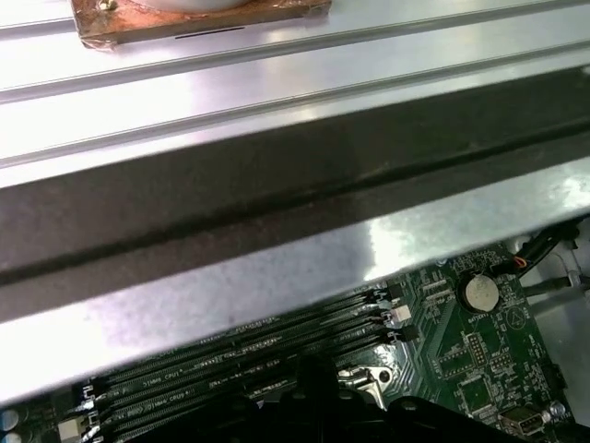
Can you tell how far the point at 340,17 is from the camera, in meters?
0.248m.

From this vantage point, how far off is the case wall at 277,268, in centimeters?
3.7cm.

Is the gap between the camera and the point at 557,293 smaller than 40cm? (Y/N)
Y.

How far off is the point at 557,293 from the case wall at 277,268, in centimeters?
26.1cm.

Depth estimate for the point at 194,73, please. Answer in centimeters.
22.3cm.

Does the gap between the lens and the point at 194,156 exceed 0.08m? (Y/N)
N.

